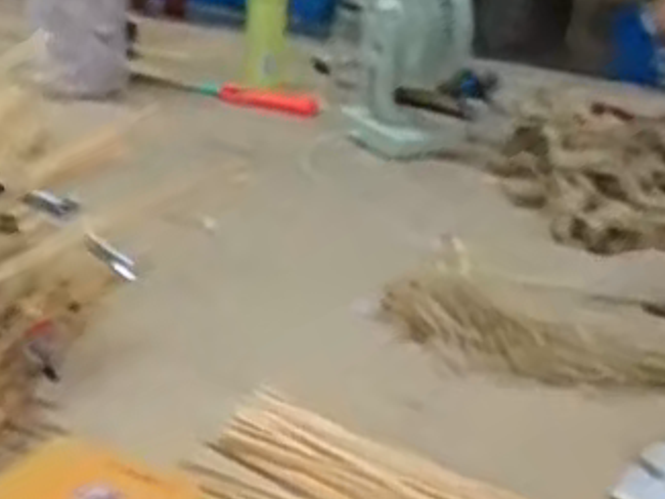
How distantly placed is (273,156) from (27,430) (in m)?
0.68

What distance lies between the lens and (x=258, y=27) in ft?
5.24

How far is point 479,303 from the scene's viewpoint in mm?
962

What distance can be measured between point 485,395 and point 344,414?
0.10 m

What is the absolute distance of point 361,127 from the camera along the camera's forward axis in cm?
140.7

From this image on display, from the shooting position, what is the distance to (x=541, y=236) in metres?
1.18

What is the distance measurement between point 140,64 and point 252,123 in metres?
0.30

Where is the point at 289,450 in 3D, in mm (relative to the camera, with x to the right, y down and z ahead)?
(-27, 126, 762)

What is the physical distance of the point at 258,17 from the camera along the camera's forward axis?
159.0 cm

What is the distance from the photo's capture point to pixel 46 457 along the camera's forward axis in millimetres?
682

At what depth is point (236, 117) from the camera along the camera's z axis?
1.48 meters

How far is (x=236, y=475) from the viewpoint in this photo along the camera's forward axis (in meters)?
0.73

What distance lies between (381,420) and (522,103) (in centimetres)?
80.3

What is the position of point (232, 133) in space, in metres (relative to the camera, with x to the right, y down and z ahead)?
(-0.120, -0.137, 1.448)

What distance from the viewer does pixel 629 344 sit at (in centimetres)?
95.4

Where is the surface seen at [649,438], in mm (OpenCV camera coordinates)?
(203, 125, 841)
